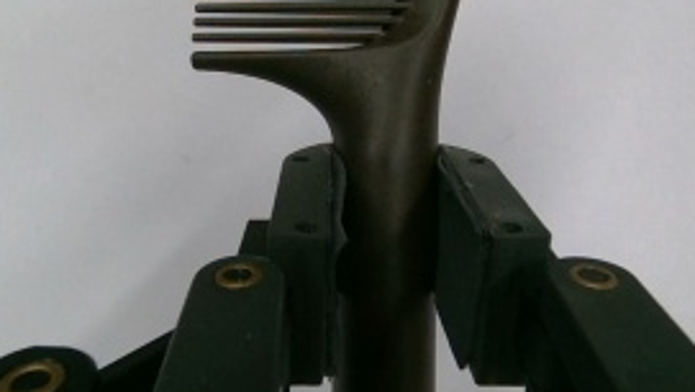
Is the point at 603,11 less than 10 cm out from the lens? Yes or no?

No

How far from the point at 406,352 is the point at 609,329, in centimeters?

4 cm

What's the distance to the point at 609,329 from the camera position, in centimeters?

6 cm

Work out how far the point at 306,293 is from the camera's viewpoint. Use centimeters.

8 cm

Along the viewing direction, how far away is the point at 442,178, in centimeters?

10 cm

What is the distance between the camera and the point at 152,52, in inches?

8 in

